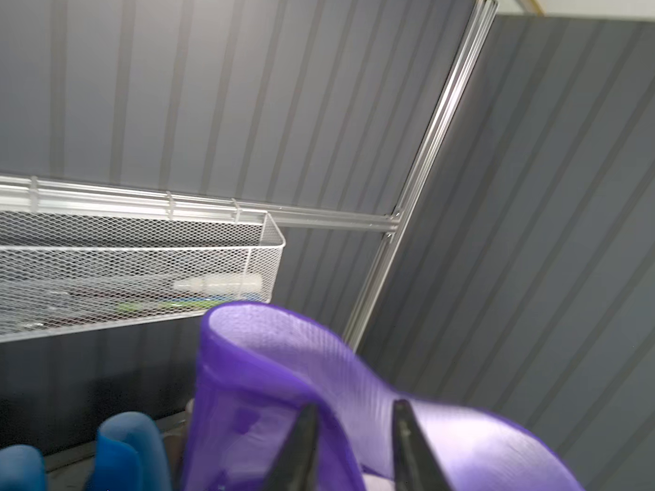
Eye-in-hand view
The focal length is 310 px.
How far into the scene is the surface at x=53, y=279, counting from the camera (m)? approx. 0.348 m
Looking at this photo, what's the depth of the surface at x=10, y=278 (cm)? approx. 32.6 cm
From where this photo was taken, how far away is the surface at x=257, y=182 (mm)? approx. 545 mm
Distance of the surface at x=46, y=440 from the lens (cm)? approx. 58.9 cm
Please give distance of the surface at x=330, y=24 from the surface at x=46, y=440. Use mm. approx. 806 mm
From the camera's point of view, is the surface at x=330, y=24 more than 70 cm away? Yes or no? no
